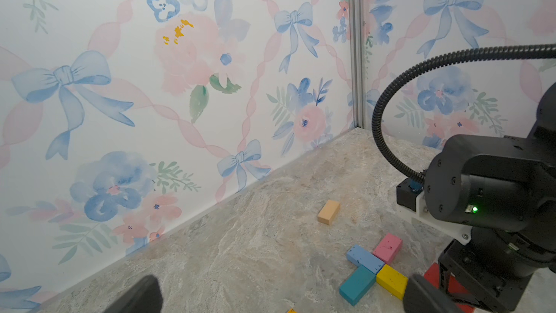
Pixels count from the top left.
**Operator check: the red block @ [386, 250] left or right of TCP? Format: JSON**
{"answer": "right"}

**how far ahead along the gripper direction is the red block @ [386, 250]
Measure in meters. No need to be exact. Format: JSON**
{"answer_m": 0.26}

